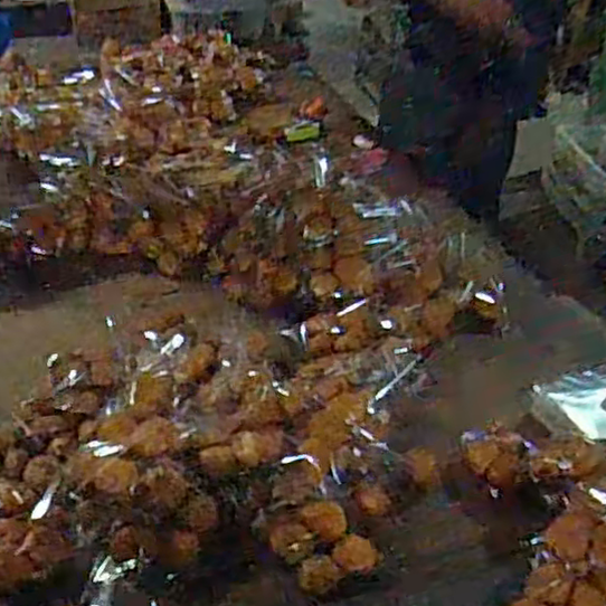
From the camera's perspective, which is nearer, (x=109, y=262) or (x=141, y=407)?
(x=141, y=407)

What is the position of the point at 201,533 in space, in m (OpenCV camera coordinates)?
(-0.111, 0.252, 0.818)

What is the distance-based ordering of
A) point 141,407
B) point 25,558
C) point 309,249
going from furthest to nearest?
point 309,249, point 141,407, point 25,558

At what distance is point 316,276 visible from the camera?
1243 millimetres

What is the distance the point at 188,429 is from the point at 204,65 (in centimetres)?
139.0

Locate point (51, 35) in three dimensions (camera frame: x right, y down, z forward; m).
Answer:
(-0.677, -0.713, 2.113)

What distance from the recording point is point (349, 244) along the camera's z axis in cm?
122.2

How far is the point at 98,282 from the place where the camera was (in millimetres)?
1291

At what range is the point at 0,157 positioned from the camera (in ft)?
4.831

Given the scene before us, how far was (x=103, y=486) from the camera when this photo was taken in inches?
32.21

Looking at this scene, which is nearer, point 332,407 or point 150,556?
point 150,556

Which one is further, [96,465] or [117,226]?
[117,226]

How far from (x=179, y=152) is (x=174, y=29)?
737 mm

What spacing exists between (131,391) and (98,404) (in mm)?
43

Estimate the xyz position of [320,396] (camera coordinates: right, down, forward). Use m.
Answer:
(0.021, 0.120, 0.983)

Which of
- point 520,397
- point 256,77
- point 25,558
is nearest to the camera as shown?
point 25,558

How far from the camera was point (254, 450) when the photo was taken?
34.87 inches

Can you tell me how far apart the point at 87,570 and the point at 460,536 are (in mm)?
403

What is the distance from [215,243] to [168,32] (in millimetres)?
1030

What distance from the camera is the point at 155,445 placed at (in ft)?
2.790

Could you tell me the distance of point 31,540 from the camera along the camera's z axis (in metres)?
0.781

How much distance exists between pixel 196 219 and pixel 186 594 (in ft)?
2.472

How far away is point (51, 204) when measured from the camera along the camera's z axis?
136.7 centimetres
